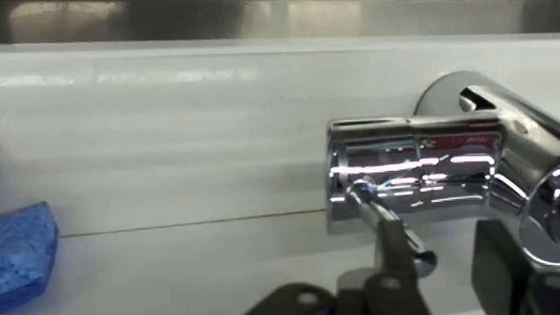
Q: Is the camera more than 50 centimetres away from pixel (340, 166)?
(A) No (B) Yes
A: A
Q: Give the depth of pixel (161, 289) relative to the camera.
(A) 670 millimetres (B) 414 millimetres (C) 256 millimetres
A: C
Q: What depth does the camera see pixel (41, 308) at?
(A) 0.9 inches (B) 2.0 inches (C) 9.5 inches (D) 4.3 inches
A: C
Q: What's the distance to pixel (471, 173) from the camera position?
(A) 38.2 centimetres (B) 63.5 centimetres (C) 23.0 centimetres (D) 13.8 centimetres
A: C
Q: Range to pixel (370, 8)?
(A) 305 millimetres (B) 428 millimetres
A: B
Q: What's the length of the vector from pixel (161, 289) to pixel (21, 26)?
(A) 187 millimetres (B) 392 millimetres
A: A
